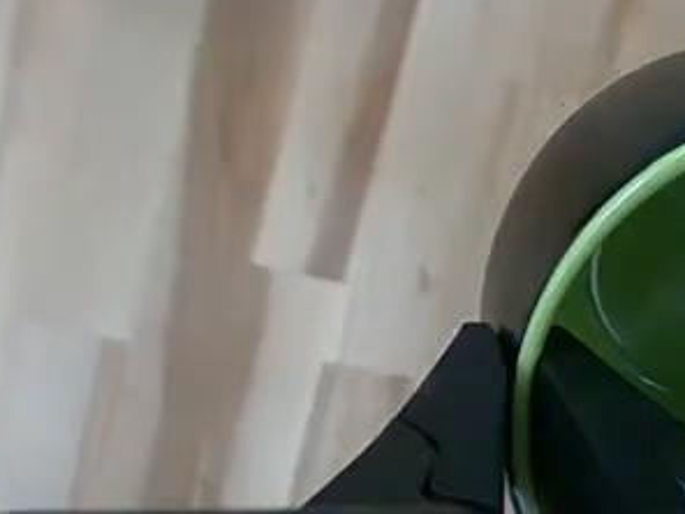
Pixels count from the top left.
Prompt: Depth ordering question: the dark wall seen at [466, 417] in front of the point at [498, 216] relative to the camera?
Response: yes

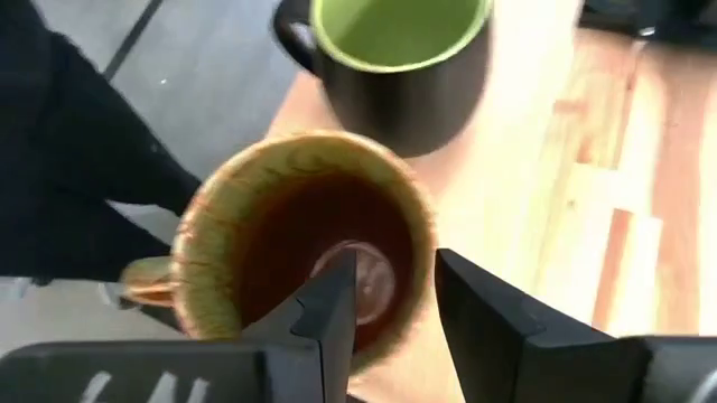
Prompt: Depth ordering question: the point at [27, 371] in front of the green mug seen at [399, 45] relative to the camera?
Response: yes

